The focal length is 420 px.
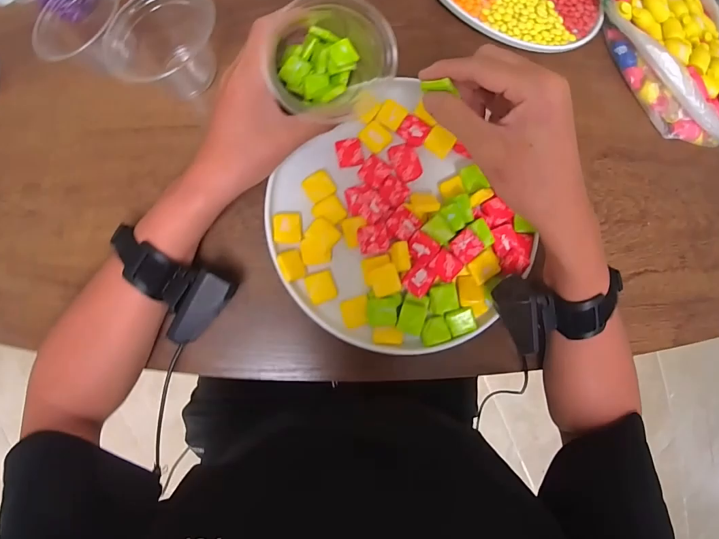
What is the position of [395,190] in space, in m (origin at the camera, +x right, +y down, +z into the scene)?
(0.030, -0.064, 0.337)

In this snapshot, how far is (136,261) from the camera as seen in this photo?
280 millimetres

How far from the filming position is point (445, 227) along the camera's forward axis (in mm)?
325

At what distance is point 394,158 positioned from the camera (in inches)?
13.48

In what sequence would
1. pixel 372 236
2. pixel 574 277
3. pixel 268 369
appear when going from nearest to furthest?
1. pixel 574 277
2. pixel 372 236
3. pixel 268 369

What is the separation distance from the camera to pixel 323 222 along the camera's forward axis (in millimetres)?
332

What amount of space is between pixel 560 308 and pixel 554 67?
261 mm

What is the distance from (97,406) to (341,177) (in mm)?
287

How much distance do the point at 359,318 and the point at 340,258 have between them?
51mm

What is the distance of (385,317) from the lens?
1.080 ft

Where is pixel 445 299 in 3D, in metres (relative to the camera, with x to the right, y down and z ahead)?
(0.069, 0.024, 0.331)

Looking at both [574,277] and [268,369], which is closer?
[574,277]

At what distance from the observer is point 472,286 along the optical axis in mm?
332

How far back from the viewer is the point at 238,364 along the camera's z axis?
56.0cm

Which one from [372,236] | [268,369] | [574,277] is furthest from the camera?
[268,369]

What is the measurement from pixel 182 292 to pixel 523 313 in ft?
0.856

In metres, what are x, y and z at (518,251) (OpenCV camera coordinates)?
(0.132, -0.013, 0.332)

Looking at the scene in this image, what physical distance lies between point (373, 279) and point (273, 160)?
12.0cm

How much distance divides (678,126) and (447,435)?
482 millimetres

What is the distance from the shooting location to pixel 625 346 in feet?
1.001

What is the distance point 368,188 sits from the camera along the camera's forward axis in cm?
33.4

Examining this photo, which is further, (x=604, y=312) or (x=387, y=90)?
(x=387, y=90)
